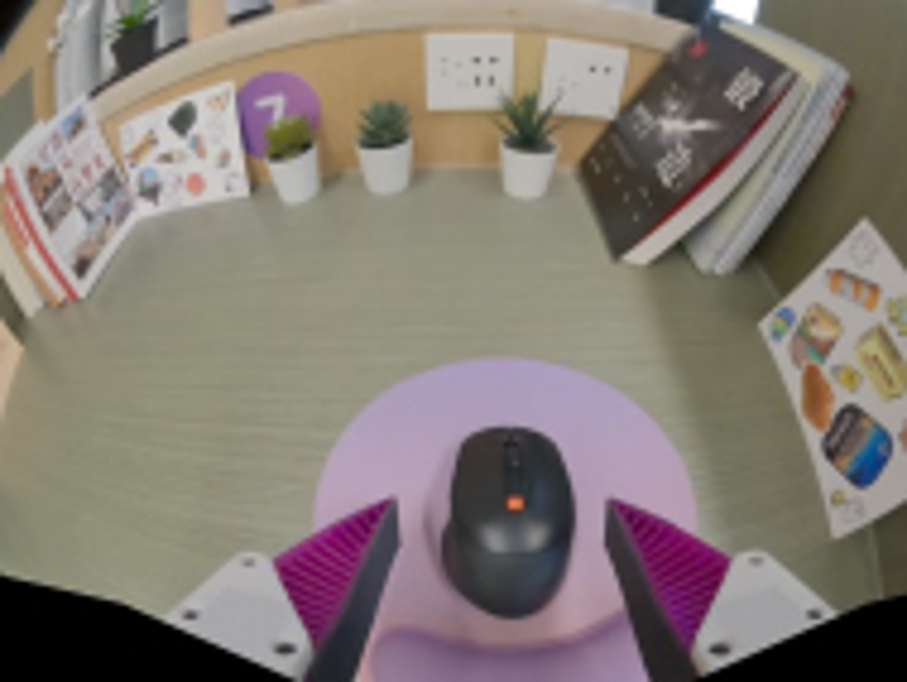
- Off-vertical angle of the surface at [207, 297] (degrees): 90°
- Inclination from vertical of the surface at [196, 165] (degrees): 10°
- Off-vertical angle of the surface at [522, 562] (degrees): 64°
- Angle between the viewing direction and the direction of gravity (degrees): 38°
